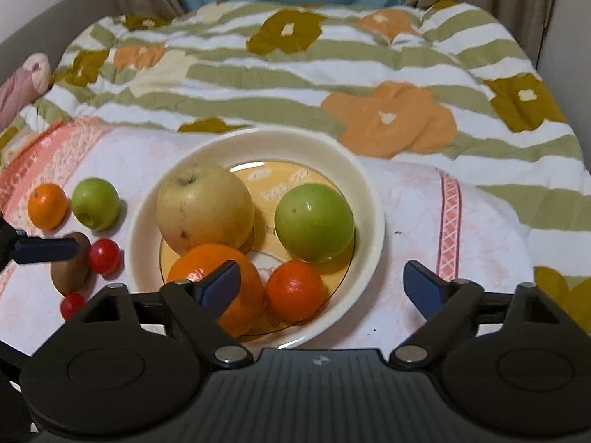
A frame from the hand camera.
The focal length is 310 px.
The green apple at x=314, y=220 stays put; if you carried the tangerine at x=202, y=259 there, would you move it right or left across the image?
right
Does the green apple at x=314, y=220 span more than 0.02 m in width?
yes
